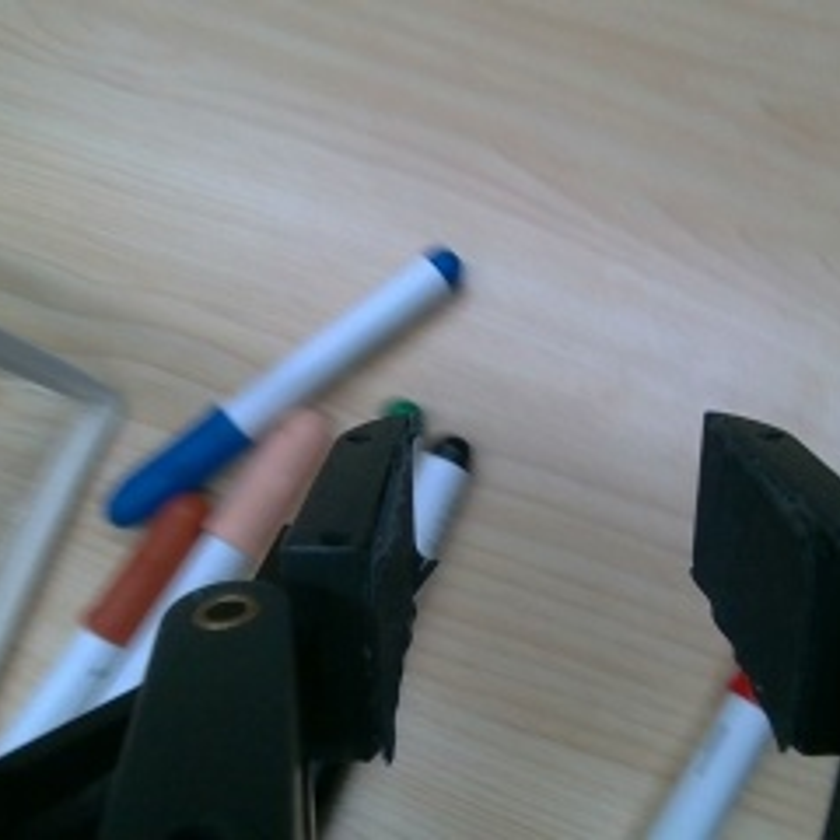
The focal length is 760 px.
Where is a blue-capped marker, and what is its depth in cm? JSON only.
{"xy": [187, 463], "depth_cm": 23.0}
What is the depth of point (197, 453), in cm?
23.1
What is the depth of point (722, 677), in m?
0.223
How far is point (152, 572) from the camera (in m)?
0.221
